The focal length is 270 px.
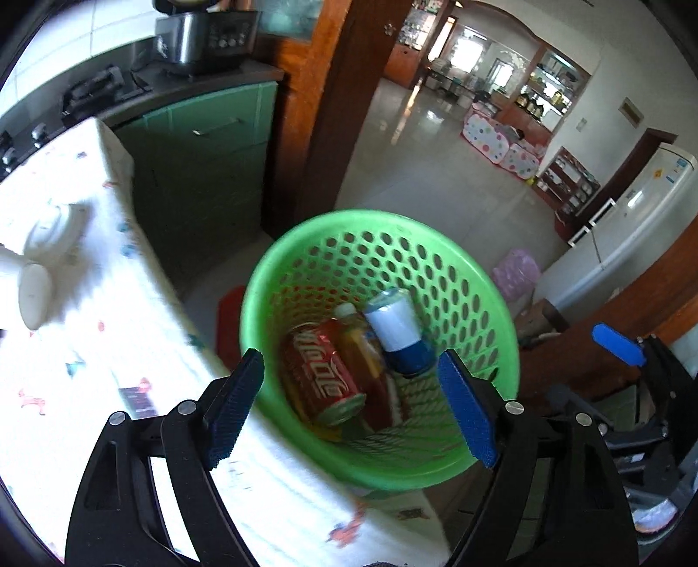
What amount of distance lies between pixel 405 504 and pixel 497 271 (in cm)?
141.5

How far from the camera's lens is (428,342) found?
332mm

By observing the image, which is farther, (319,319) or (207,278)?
(207,278)

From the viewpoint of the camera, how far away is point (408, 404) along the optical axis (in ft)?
1.044

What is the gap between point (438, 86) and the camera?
3.962 meters

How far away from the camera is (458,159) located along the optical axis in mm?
2409

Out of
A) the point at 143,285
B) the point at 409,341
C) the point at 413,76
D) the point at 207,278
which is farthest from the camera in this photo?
the point at 413,76

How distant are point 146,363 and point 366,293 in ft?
0.961

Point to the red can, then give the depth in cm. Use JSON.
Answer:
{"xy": [321, 371], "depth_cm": 27.4}

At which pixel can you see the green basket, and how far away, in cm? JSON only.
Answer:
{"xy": [476, 279], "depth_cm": 28.9}

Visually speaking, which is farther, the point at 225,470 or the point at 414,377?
the point at 414,377

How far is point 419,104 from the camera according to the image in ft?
10.812

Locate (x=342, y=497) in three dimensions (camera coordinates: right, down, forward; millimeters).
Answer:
(-5, 126, 119)

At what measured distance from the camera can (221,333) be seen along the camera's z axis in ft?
1.390

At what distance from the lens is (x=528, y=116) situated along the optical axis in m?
2.780

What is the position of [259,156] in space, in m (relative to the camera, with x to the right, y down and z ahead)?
(-0.295, -0.400, 0.765)

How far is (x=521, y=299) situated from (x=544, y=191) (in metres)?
2.378

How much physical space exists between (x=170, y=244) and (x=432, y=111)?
3948 mm

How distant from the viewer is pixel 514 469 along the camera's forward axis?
4.5 cm
